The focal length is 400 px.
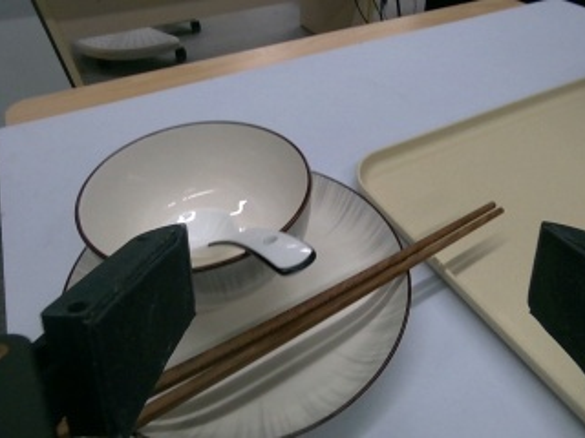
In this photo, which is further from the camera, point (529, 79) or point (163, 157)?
point (529, 79)

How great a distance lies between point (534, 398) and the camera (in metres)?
0.190

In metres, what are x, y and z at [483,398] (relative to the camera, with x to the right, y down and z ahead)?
(0.096, 0.090, 0.191)

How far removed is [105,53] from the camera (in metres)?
1.700

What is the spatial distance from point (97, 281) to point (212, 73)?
0.456 m

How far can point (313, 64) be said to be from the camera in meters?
0.461

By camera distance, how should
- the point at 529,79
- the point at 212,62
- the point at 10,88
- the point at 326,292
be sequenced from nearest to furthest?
the point at 326,292 < the point at 529,79 < the point at 212,62 < the point at 10,88

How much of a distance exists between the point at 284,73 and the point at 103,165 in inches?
10.99

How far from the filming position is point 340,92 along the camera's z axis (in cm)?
41.3

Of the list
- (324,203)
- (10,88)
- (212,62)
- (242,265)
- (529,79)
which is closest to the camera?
(242,265)

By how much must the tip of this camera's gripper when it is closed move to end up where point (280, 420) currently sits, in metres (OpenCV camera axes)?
(-0.023, 0.082, 0.064)

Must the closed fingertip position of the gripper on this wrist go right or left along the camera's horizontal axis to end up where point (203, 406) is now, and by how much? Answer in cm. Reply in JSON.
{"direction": "left", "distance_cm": 5.9}

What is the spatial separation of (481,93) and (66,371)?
0.442 metres

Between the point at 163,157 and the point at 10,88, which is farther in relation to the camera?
the point at 10,88

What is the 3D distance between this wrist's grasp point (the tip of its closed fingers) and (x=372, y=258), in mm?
132

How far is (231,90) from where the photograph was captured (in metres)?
0.421

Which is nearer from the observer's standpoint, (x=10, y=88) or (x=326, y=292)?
(x=326, y=292)

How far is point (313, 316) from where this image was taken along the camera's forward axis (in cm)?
18.8

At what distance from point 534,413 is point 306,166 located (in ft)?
0.552

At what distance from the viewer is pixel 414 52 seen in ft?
1.586

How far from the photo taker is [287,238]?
0.157 m

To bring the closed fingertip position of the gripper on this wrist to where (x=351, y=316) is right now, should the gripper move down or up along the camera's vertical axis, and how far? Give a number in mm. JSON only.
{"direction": "down", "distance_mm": 47}

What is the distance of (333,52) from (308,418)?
1.416 ft

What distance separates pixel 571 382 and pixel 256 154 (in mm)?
212

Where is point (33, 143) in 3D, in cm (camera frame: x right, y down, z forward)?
(-22.5, -6.6, 36.1)

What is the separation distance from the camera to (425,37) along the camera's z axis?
0.514 metres

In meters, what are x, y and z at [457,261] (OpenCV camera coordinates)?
(0.107, 0.028, 0.250)
